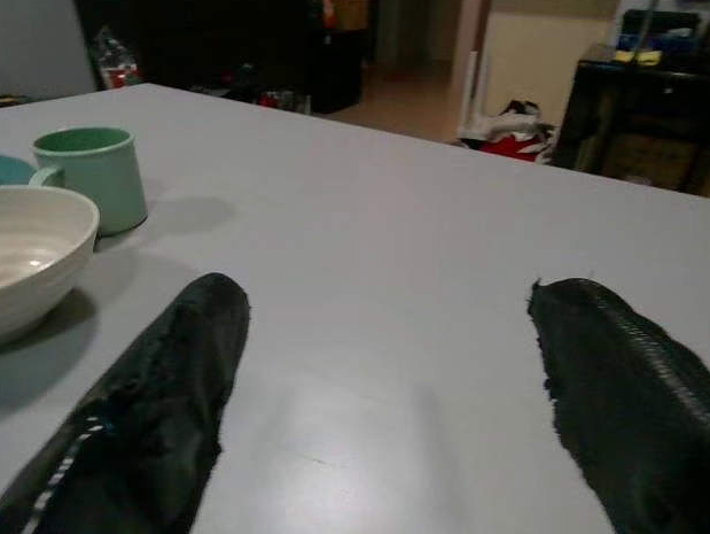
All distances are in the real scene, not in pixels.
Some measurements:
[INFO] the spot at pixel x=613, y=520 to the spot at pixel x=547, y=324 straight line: 4 cm
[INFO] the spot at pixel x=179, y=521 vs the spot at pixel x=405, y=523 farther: The spot at pixel x=405, y=523
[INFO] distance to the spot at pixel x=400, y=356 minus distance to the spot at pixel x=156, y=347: 23 cm
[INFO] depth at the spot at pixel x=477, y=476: 23 cm
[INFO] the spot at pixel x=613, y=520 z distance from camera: 7 cm
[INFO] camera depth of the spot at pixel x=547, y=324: 9 cm
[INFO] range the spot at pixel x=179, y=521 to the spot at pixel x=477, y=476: 20 cm
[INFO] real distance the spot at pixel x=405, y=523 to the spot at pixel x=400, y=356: 11 cm
